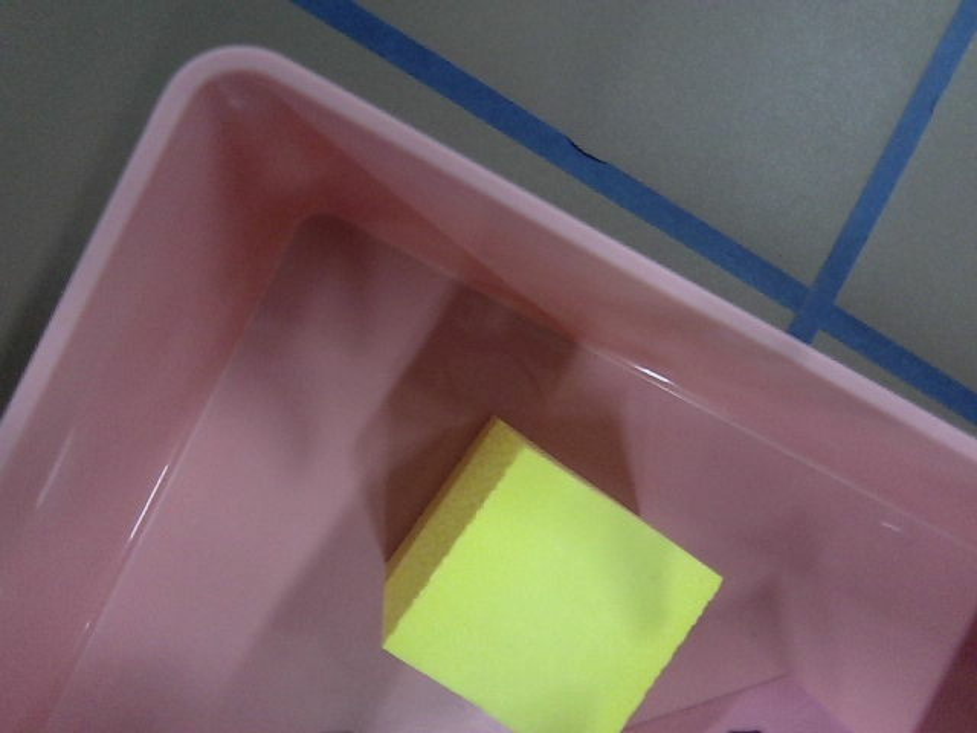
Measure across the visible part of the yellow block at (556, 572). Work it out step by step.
True size ~ 6.0 cm
Edge pixels: (468, 699), (608, 499)
Apparent size = sqrt((608 - 468)**2 + (699 - 499)**2) = 244 px
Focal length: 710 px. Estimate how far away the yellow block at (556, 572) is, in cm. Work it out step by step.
Depth = focal length * true size / apparent size = 710 * 6.0 / 244 = 17.5 cm
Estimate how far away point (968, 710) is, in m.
0.260
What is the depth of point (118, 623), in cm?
22.4
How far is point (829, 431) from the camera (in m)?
0.190
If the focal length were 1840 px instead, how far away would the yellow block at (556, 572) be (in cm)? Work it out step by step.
Depth = focal length * true size / apparent size = 1840 * 6.0 / 244 = 45.2 cm
